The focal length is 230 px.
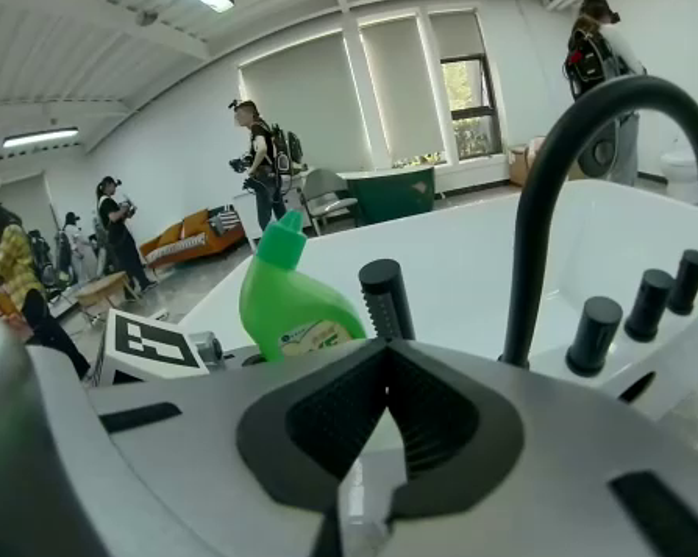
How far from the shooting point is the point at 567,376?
186 mm

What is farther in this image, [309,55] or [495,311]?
[309,55]

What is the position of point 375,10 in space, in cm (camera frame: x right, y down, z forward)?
(17.7, -318.9, 168.0)

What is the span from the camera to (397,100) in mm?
2332

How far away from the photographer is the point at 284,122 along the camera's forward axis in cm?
263.4

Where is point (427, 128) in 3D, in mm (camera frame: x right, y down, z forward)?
(962, -1890, 2458)

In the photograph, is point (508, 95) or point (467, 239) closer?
point (467, 239)

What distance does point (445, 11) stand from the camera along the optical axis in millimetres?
1568

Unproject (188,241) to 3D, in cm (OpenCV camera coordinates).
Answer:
(-219.4, -41.7, 293.1)

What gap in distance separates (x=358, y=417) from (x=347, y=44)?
3427 millimetres

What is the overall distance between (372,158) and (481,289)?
2559 millimetres

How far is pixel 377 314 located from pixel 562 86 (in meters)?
3.992

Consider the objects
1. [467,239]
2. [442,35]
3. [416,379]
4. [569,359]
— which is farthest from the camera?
[442,35]

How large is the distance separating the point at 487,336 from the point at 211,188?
12.247 ft

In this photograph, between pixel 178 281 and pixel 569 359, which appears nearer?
pixel 569 359

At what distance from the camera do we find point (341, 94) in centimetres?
236.9

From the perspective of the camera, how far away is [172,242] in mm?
3134

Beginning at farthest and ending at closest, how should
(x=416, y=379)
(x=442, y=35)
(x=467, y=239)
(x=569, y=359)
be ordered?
(x=442, y=35)
(x=467, y=239)
(x=569, y=359)
(x=416, y=379)

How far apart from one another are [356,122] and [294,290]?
307.5 centimetres

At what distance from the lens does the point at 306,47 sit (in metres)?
2.092

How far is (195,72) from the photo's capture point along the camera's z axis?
2.283 meters

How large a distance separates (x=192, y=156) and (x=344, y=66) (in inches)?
98.27

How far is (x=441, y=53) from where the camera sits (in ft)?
6.344
